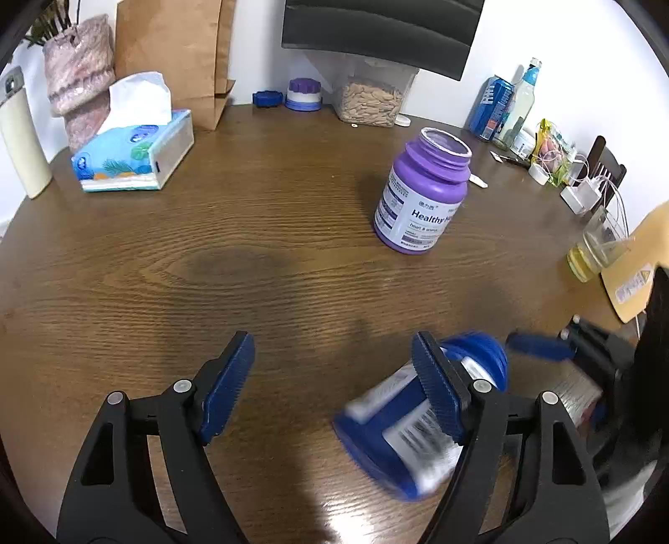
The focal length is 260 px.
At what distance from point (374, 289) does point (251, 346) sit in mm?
110

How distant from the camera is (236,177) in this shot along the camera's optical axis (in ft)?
0.801

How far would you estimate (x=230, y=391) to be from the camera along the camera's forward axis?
0.083 meters

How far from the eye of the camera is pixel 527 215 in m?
0.317

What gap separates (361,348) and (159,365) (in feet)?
0.449

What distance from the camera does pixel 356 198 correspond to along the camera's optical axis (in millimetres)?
252

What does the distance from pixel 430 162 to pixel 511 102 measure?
1.603 ft

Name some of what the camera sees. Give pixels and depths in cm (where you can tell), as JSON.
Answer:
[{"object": "wooden table", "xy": [209, 260], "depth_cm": 18.4}, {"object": "paper bag", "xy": [176, 55]}, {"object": "seed container", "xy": [370, 101], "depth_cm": 33.1}, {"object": "open purple bottle", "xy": [422, 197], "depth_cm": 17.4}, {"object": "tissue box", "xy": [134, 155], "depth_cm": 17.5}, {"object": "blue bottle", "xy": [402, 423], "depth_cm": 8.9}]

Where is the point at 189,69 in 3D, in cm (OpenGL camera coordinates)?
(-19.1, 26.3, -22.7)

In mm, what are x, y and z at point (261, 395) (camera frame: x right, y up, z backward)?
(-42, -77, -137)

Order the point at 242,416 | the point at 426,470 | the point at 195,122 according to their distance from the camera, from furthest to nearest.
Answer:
the point at 195,122
the point at 242,416
the point at 426,470

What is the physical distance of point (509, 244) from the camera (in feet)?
0.859

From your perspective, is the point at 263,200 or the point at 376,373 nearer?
the point at 376,373

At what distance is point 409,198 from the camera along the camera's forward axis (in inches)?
7.14

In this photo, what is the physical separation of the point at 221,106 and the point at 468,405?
419 mm

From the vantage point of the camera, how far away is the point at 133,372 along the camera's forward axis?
0.124 m

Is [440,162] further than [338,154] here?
No

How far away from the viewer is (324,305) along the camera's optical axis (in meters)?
0.179
